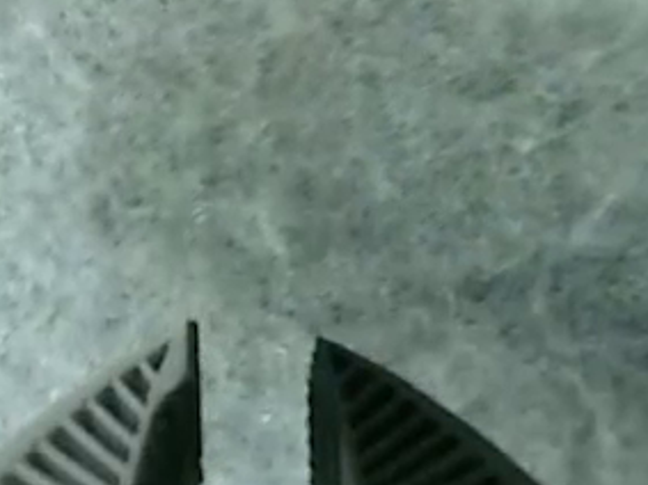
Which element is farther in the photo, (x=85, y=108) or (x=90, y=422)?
(x=85, y=108)

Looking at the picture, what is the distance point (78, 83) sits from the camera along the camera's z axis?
13.2cm

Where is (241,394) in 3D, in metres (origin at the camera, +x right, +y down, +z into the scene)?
(-0.011, 0.019, 0.134)

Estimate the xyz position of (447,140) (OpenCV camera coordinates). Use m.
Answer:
(0.015, -0.012, 0.127)

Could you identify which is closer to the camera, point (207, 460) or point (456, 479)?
point (456, 479)

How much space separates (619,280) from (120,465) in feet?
0.207

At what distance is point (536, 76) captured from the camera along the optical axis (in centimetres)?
12.4

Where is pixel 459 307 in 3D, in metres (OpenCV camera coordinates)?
(0.017, 0.008, 0.129)

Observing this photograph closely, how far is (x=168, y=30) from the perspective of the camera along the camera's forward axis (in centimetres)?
13.0

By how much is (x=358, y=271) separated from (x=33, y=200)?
43mm

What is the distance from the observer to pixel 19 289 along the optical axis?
0.137 metres

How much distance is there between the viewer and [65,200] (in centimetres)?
13.4

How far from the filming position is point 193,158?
0.430 ft

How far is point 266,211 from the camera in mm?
131

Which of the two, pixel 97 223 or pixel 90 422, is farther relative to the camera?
pixel 97 223

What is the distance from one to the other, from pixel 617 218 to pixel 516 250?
0.012 m

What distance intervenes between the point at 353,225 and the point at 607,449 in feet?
0.134

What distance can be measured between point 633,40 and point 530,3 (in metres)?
0.013

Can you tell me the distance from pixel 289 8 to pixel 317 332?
4.1 cm

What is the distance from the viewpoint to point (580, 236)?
0.126 m

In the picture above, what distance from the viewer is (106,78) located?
131mm
